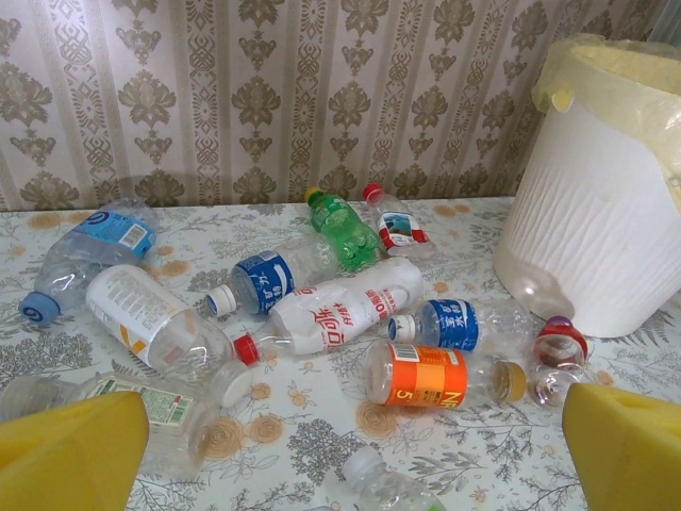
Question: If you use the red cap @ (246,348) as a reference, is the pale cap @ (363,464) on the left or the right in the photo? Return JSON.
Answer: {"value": "right"}

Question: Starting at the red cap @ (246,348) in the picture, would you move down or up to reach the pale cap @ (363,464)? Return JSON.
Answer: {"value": "down"}

